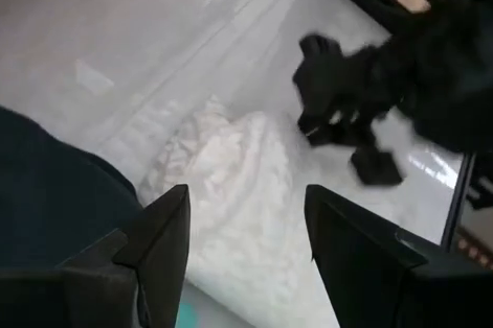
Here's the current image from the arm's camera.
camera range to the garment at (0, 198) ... 9.6 inches
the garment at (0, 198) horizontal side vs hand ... left
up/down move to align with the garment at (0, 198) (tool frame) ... down: 2.6 inches
